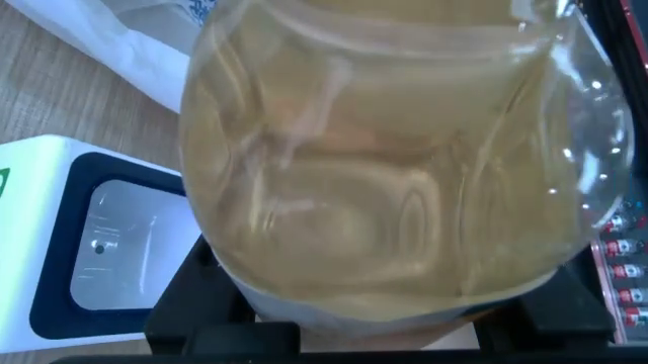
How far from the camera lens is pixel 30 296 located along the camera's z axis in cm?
16.7

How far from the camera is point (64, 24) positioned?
0.650 ft

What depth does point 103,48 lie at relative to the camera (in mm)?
215

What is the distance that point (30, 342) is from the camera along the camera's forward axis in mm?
170
